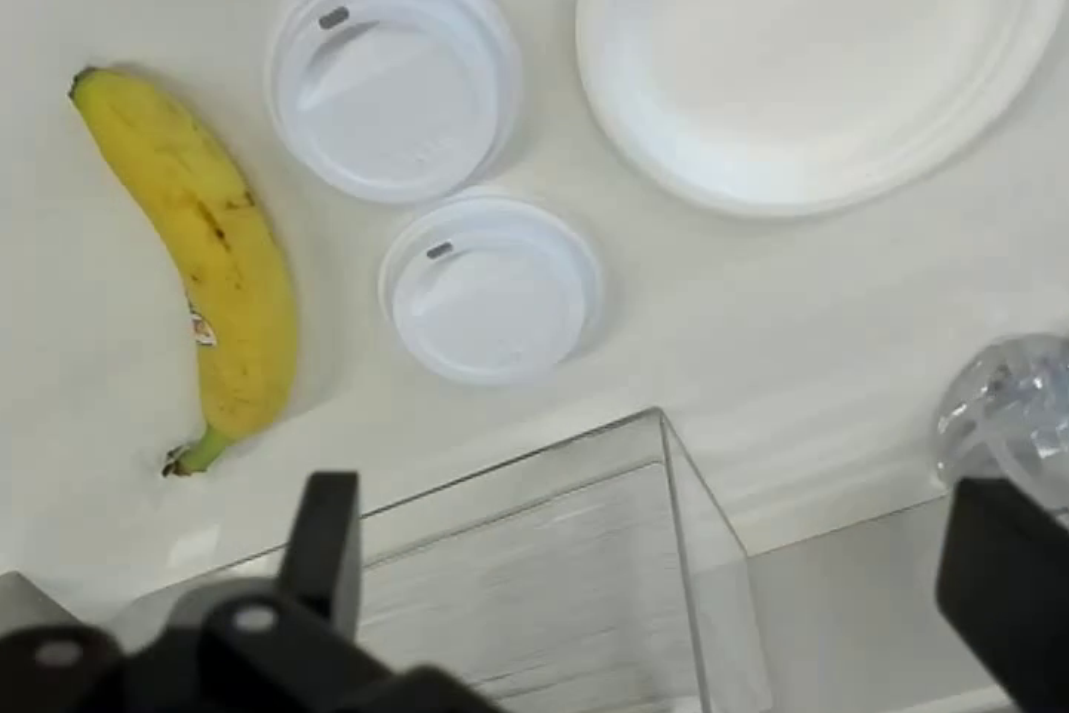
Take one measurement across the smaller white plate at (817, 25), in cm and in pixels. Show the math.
Real size: about 15.0 cm
Edge pixels: (576, 47), (1047, 47)
Apparent size = 1047 - 576 = 471 px
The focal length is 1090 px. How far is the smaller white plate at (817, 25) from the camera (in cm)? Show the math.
Depth = focal length * real size / apparent size = 1090 * 15.0 / 471 = 34.7 cm
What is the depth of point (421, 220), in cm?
40.9
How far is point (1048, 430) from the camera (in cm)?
41.6
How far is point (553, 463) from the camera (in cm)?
47.7
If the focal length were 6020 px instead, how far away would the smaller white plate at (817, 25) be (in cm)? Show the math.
Depth = focal length * real size / apparent size = 6020 * 15.0 / 471 = 191.7 cm
